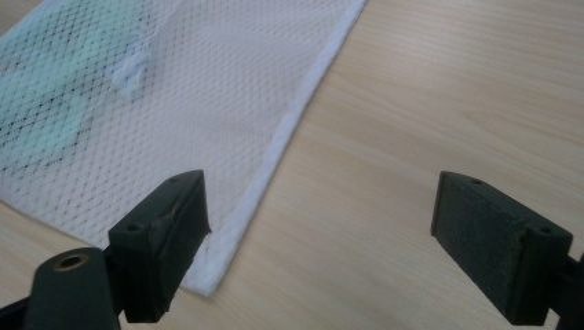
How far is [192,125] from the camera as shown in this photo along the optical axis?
0.209m

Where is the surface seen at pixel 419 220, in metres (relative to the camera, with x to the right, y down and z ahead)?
(0.071, 0.030, 0.163)

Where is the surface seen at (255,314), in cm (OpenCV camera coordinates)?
(-1.8, 7.5, 15.0)

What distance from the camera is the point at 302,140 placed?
19.4 centimetres

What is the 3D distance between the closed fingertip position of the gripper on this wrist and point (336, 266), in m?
0.065

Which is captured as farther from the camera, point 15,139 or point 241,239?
point 15,139

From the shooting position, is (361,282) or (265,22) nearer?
(361,282)

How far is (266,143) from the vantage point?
0.639ft

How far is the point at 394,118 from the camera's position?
194 mm

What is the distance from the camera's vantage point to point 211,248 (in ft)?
0.549

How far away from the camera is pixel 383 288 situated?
0.493 feet

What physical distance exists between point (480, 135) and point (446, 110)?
2.5 centimetres

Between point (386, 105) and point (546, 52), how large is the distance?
119 mm

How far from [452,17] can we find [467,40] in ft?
0.087

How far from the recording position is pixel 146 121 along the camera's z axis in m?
0.216

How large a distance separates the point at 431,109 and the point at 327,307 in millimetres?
139

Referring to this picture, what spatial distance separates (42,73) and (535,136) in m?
0.367

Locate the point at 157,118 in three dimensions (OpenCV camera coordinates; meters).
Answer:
(-0.096, -0.034, 0.215)

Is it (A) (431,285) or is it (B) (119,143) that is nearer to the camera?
(A) (431,285)

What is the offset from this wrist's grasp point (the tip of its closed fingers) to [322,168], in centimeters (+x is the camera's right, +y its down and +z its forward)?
(1.1, -0.7, 7.1)

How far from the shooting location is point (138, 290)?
66mm

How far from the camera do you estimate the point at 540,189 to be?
16.4cm

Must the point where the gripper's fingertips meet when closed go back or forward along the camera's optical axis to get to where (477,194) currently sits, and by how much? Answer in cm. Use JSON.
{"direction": "back", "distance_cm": 3.4}

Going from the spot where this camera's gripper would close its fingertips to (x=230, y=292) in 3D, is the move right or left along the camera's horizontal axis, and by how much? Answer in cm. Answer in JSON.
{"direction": "left", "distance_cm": 4.1}

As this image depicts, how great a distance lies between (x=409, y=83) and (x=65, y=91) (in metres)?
0.265
